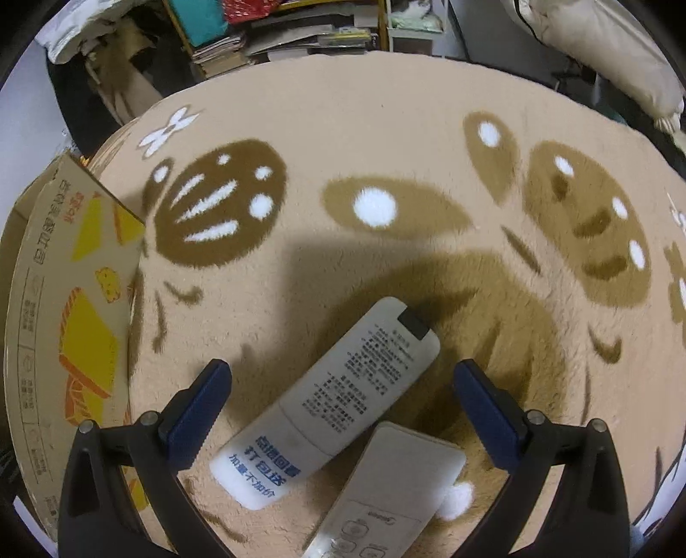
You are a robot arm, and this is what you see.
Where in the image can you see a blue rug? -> The camera can't see the blue rug from here.
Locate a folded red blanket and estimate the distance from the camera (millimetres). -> This photo doesn't show any folded red blanket.
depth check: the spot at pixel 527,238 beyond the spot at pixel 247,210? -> no
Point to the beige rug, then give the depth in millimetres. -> 385,150, 172 mm
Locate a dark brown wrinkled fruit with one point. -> No dark brown wrinkled fruit in view, so I can't say.
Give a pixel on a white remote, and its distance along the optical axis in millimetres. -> 334,399, 112 mm
